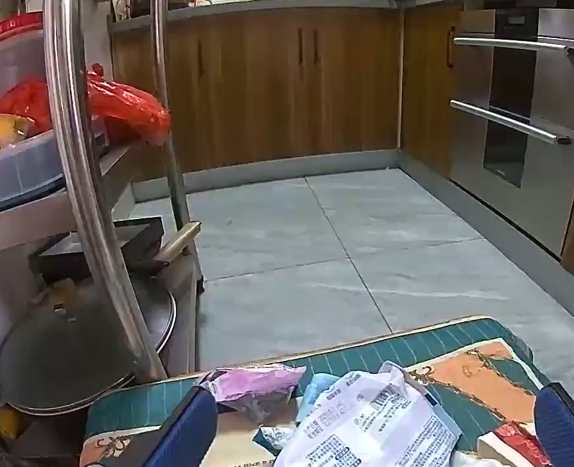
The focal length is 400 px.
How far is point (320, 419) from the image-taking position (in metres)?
0.28

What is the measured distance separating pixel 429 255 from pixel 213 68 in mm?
1113

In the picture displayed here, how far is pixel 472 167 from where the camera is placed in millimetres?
1138

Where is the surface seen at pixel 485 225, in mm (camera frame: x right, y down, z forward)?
(604, -34, 1106)

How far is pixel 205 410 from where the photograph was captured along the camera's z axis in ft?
0.34

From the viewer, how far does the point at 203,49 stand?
1.46 meters

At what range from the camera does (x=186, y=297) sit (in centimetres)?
80.0

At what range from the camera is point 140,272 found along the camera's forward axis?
0.67 m

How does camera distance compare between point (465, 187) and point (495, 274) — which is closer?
point (495, 274)

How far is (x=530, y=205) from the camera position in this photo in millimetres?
870

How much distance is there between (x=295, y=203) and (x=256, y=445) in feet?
3.90

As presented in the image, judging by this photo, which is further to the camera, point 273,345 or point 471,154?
point 471,154

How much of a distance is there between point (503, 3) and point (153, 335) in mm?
1155

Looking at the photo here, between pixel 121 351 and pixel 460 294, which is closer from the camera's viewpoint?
pixel 121 351

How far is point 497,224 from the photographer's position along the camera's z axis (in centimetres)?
103.7

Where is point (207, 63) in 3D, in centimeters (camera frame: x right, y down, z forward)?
(-34.6, -68.4, 148.5)

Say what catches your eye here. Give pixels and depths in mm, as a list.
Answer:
- printed plastic wrapper (371,452): 266 mm

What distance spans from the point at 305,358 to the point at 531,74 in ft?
2.81
